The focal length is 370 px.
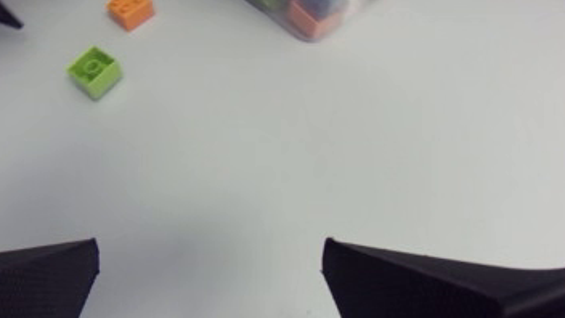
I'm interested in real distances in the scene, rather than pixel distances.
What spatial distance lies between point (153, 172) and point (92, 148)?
0.176ft

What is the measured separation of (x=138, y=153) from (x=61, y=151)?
2.51 inches

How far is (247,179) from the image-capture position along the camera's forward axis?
243 mm

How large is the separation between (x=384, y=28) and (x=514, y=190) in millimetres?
185

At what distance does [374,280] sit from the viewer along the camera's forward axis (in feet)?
0.30

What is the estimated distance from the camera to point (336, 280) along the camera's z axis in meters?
0.11

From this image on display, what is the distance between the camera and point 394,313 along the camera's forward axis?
8.1cm

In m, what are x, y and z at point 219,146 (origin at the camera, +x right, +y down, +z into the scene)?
(-0.044, -0.008, 0.251)

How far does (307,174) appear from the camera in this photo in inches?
9.77

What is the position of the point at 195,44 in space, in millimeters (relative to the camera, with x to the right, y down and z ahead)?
(-72, -98, 292)

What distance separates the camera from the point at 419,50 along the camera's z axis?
311 millimetres

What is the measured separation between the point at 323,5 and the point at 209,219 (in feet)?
0.58

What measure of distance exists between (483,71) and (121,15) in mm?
341

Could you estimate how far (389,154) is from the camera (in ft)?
0.85

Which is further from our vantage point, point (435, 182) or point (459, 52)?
point (459, 52)

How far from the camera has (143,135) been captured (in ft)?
0.82

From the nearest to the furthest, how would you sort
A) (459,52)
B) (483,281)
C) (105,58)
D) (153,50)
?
1. (483,281)
2. (105,58)
3. (153,50)
4. (459,52)

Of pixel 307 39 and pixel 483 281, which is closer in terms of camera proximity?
pixel 483 281

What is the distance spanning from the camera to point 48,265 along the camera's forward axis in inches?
2.99

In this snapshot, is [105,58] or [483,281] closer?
[483,281]

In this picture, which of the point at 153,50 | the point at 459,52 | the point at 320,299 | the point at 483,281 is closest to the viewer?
the point at 483,281

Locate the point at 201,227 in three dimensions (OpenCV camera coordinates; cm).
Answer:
(-5.1, 4.4, 22.5)

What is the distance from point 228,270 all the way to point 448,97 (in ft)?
0.74
